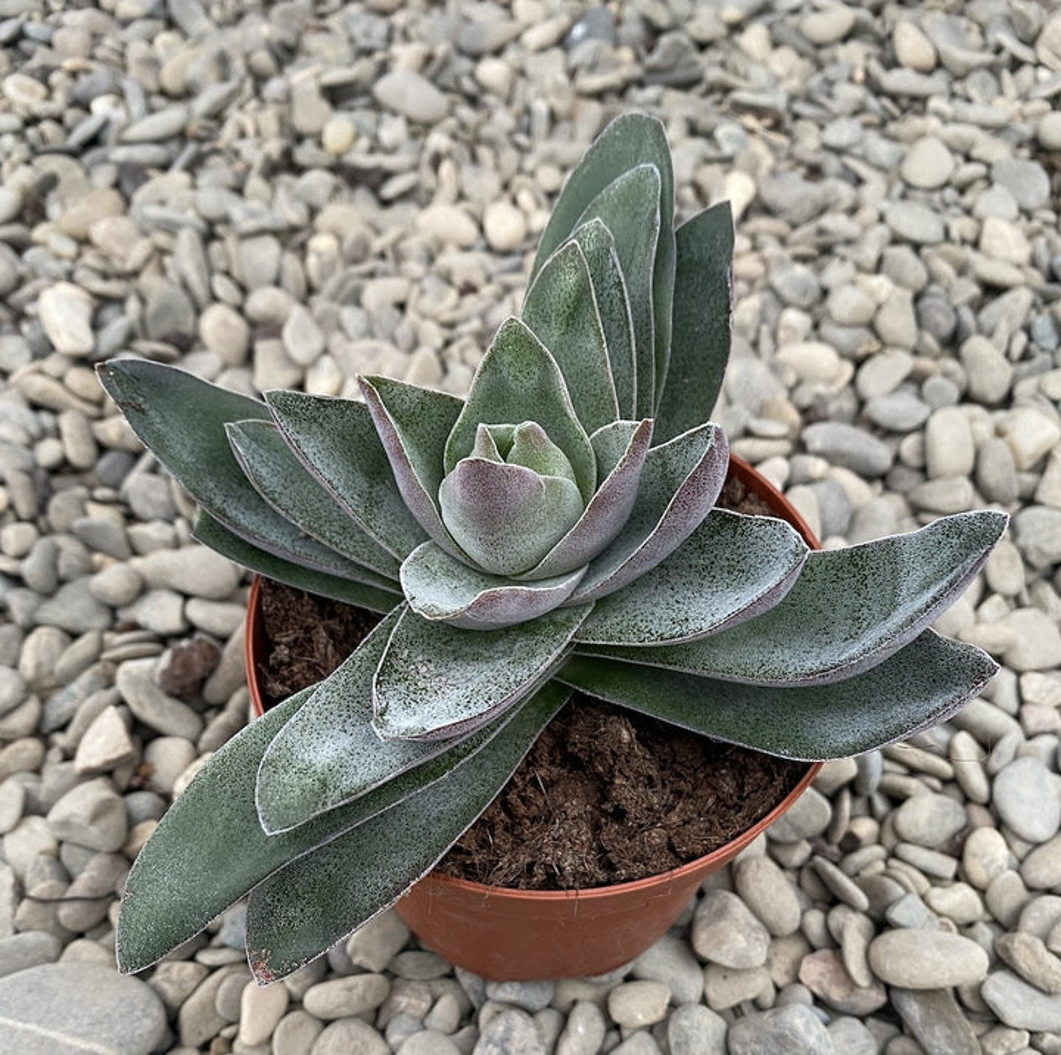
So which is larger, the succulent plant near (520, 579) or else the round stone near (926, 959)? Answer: succulent plant
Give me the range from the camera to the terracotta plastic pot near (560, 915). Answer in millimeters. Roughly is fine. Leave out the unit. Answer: 301
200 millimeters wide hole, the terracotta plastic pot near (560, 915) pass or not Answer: yes
